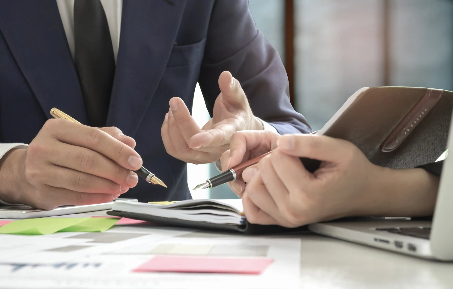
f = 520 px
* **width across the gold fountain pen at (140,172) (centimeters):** 0.9
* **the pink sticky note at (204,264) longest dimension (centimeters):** 8.3
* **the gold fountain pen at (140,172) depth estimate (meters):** 0.521
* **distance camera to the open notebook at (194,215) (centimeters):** 41.6
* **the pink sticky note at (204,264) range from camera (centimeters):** 30.9
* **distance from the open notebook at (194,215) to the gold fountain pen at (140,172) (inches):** 4.9
